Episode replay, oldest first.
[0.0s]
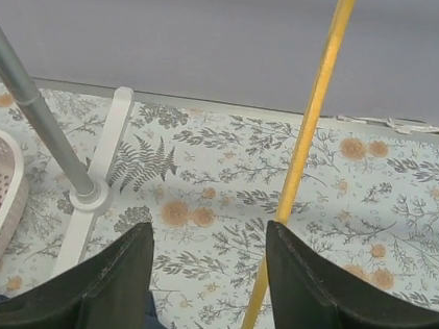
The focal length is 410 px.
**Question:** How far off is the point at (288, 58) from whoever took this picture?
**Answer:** about 58.6 centimetres

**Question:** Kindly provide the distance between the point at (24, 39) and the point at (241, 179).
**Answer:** about 40.0 centimetres

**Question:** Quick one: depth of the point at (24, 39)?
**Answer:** about 63.4 centimetres

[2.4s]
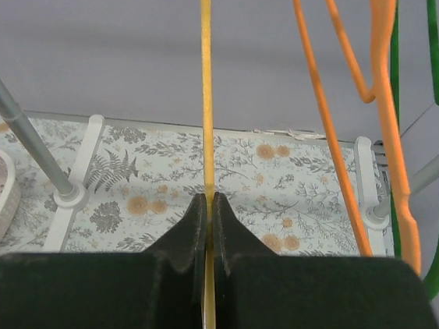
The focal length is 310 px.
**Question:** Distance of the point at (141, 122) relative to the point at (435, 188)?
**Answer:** about 61.4 centimetres

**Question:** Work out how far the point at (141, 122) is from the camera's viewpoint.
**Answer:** about 69.4 centimetres

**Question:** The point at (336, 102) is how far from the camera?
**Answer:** about 62.6 centimetres

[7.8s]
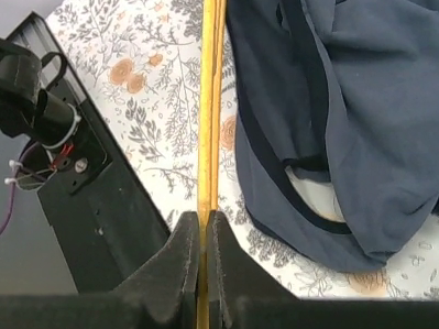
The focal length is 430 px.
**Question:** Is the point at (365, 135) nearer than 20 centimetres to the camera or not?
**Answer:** no

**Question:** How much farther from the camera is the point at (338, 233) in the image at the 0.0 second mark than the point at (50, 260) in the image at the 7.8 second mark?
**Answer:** 8.5 centimetres

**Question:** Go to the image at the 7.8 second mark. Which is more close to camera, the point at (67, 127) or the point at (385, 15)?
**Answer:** the point at (385, 15)

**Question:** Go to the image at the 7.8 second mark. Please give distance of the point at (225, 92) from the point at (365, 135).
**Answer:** about 19.4 centimetres

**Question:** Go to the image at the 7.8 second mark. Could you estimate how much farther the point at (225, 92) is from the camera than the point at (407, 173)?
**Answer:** about 18.9 centimetres

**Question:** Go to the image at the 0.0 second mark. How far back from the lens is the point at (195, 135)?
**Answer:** about 65.1 centimetres

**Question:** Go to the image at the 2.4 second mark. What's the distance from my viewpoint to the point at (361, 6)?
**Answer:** about 45.1 centimetres

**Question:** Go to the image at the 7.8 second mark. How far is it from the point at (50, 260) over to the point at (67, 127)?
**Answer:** about 16.4 centimetres

